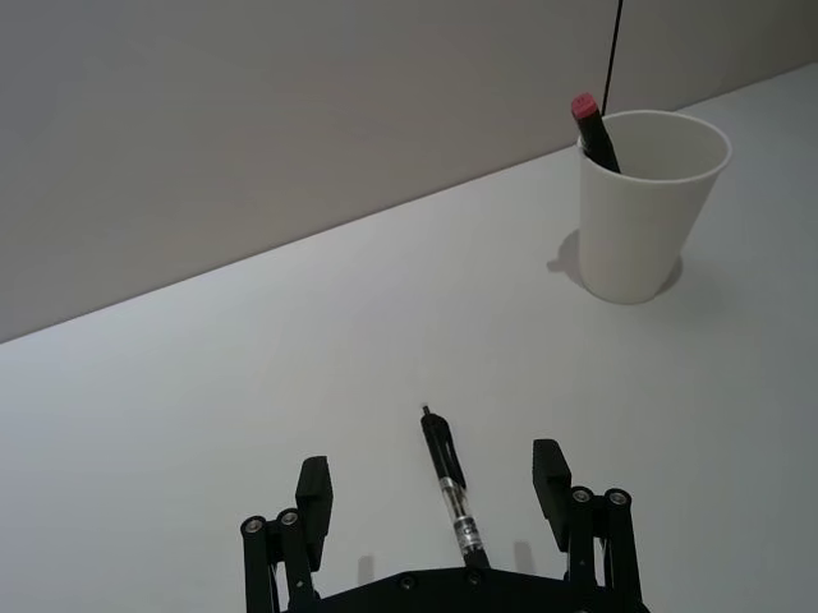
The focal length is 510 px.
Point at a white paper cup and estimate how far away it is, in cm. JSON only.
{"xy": [640, 211], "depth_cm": 29.4}
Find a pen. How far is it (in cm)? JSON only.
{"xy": [436, 427], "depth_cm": 29.7}
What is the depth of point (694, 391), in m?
0.31
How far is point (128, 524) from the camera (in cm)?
28.8
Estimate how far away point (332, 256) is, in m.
0.43
